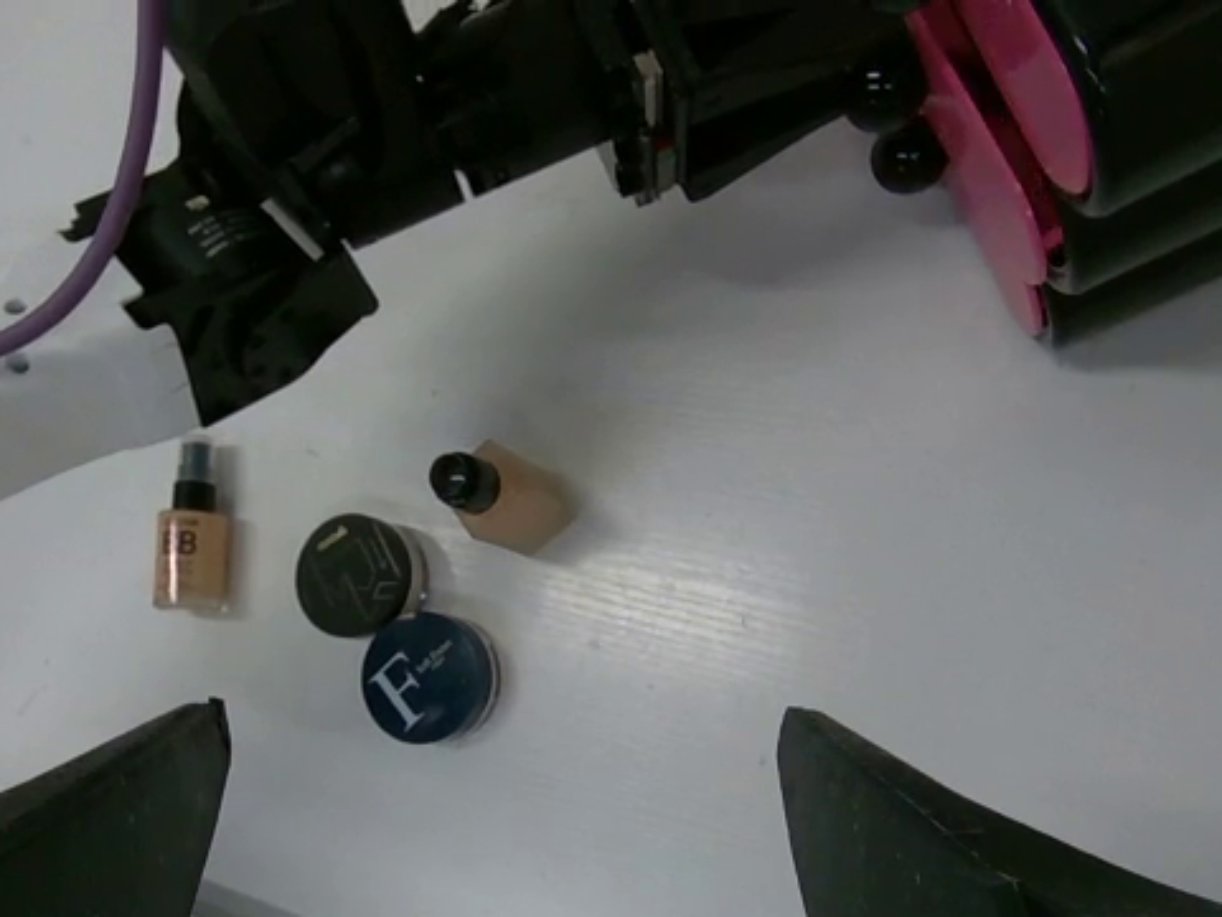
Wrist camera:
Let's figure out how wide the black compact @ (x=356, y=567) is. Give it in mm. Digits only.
66
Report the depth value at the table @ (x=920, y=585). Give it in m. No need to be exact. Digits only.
0.42
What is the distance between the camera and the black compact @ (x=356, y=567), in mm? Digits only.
489
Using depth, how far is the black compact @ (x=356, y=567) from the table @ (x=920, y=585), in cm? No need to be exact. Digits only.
26
